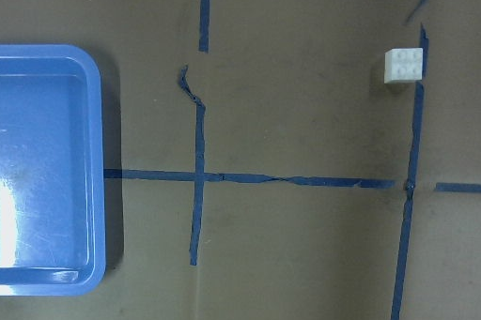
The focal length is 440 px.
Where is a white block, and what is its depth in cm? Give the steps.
Location: (405, 60)
Endpoints: (403, 48), (403, 82)
Apparent size = 82 − 48 = 34 px
True size ≈ 3.4 cm
Distance = focal length × true size / apparent size = 440 × 3.4 / 34 = 44.0 cm
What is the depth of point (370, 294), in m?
0.506
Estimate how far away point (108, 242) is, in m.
0.496
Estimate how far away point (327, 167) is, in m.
0.487
